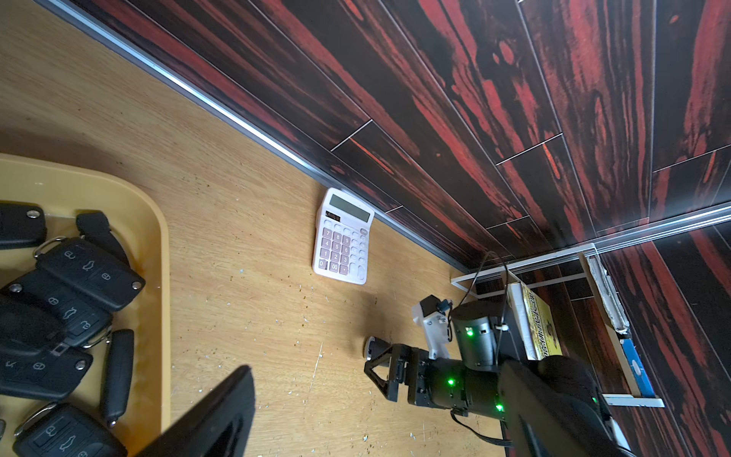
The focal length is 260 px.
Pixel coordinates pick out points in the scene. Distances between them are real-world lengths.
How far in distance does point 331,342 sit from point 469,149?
397 mm

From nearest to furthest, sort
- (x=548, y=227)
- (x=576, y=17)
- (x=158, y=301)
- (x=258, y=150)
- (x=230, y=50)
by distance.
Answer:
(x=158, y=301) → (x=576, y=17) → (x=230, y=50) → (x=258, y=150) → (x=548, y=227)

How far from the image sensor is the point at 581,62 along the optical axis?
33.9cm

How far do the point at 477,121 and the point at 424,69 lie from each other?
126 millimetres

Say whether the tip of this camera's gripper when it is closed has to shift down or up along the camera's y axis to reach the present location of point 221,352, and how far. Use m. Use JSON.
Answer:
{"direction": "down", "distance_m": 0.080}

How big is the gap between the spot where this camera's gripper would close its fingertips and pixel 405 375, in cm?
29.5

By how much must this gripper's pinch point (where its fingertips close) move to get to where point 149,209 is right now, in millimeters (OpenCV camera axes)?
(-216, -70, 150)

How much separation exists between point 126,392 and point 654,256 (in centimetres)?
109.3

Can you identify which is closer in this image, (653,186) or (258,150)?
(258,150)

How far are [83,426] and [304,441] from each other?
0.223 metres

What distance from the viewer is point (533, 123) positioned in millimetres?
420

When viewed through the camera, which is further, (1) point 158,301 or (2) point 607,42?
(2) point 607,42

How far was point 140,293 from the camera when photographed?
0.250 meters

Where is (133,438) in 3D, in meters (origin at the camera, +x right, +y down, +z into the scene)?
(-0.204, 0.163, 0.215)

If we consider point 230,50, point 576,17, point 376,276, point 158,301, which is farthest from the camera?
point 376,276

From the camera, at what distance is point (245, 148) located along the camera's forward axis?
40.7cm

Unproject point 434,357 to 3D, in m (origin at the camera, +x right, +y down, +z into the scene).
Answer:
(0.088, 0.172, 0.374)

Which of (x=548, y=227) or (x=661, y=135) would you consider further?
(x=548, y=227)

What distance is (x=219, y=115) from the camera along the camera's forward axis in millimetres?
390

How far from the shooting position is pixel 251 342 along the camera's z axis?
0.323 meters

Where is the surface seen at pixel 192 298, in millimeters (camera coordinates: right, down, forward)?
(-207, 71, 291)

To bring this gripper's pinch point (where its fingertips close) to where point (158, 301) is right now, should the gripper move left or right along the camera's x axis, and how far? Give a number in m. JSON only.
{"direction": "left", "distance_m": 0.193}

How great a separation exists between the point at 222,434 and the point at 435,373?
12.42 inches

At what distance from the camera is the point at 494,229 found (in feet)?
2.350

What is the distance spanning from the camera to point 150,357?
0.223 meters

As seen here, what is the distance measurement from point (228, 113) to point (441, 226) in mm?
543

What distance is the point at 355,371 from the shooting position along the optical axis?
16.86 inches
